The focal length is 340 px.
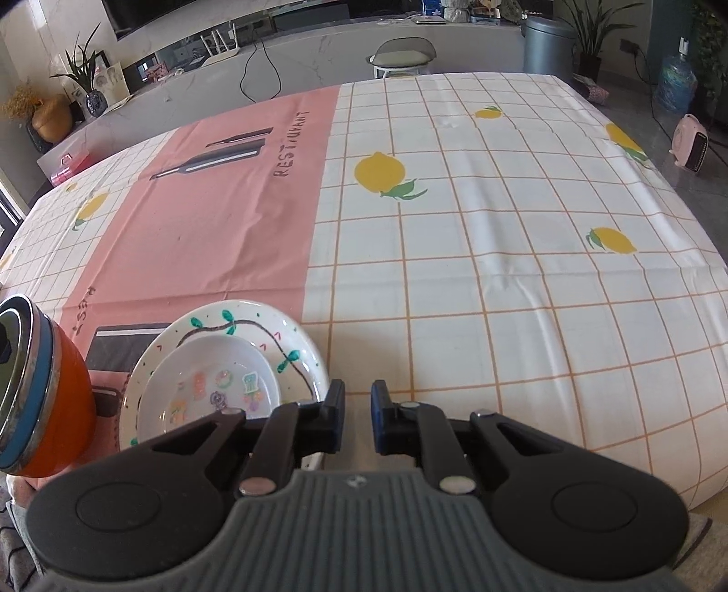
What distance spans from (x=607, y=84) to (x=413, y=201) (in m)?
2.175

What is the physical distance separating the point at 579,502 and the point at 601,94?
1.899 m

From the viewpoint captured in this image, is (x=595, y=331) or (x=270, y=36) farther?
(x=270, y=36)

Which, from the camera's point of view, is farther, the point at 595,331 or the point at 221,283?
the point at 221,283

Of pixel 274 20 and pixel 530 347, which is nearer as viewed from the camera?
pixel 530 347

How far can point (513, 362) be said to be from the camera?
18.6 cm

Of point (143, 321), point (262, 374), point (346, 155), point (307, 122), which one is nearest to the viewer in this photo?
point (262, 374)

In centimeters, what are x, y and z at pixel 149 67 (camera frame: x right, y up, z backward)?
(-124.5, 142.8, -136.3)

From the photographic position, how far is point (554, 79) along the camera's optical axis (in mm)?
413

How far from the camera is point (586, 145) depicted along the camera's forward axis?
299 millimetres

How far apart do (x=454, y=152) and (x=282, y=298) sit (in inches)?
8.78

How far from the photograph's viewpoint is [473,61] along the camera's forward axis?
4.084 ft

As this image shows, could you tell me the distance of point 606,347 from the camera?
0.178 m

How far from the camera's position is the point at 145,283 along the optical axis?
10.62 inches

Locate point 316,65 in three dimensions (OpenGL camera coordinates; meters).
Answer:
(-0.197, 1.140, -1.308)

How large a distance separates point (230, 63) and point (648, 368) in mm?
1826

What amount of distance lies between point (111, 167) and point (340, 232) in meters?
0.523

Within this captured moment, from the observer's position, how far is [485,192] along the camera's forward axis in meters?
0.269

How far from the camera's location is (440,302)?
216 mm

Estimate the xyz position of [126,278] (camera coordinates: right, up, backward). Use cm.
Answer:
(-22.8, 2.8, -27.9)

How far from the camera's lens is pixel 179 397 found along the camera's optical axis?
191mm

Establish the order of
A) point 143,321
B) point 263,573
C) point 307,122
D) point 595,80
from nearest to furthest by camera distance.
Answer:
1. point 263,573
2. point 143,321
3. point 307,122
4. point 595,80

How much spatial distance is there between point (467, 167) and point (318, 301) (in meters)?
0.192
